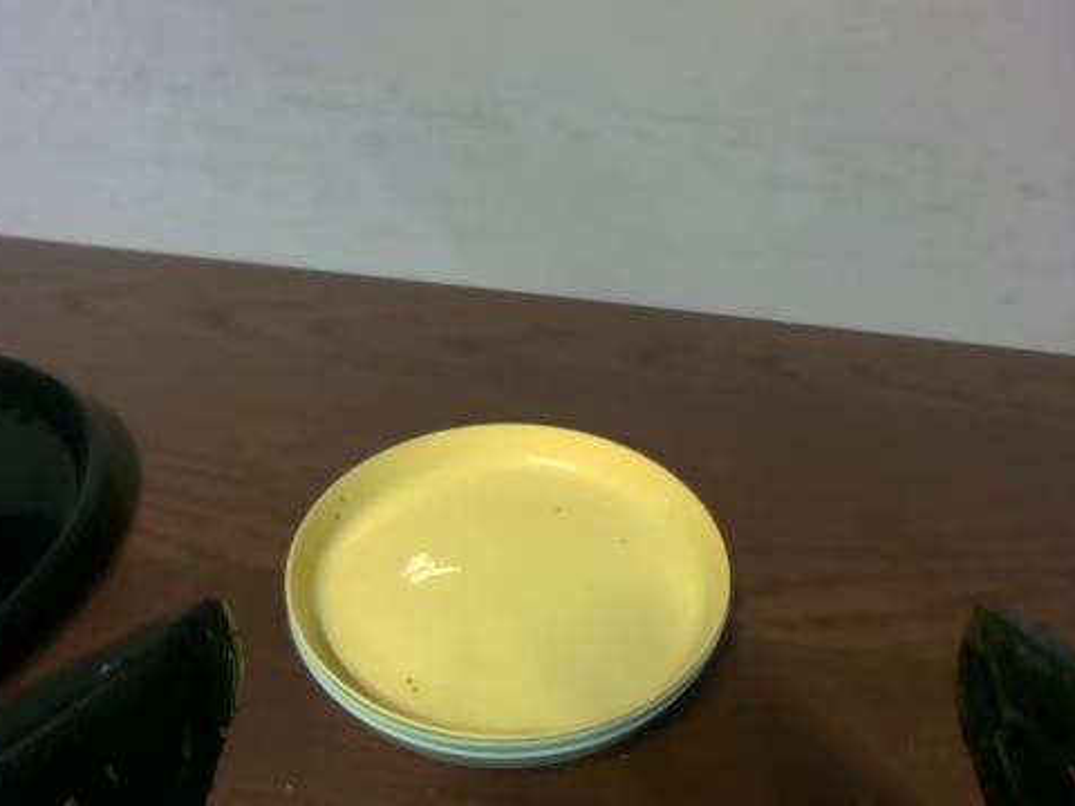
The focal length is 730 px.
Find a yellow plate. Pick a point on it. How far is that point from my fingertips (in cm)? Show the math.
Where the fingertips would meet: pixel (585, 666), depth ≈ 9.5 cm
Yellow plate: pixel (507, 569), depth ≈ 33.0 cm
Forward = object depth − fingertip depth = 33.0 − 9.5 = 23.5 cm
Right of the fingertips ≈ -3.6 cm
Down from the fingertips ≈ 4.2 cm
Distance = √(forward² + right² + down²) = √(23.5² + (-3.6)² + 4.2²) = 24.1 cm
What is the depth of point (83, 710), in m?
0.07
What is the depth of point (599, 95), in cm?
53.8
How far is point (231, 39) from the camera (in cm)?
54.8
